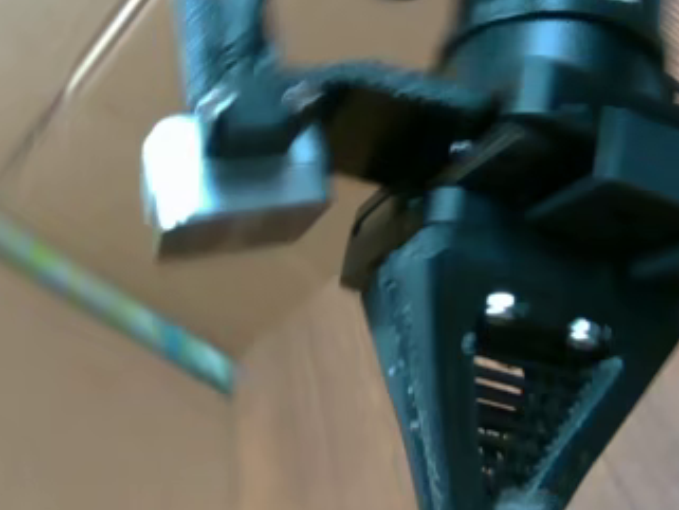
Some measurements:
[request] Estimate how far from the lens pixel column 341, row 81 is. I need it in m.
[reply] Roughly 0.159 meters.
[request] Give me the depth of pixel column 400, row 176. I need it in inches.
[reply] About 7.3 inches from the camera.
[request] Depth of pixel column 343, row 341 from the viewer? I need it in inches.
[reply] I'd estimate 35.2 inches.
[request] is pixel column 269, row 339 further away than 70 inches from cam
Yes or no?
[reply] No
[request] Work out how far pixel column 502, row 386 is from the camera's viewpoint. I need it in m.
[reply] 0.172 meters, roughly.
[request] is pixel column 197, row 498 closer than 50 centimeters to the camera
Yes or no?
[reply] No
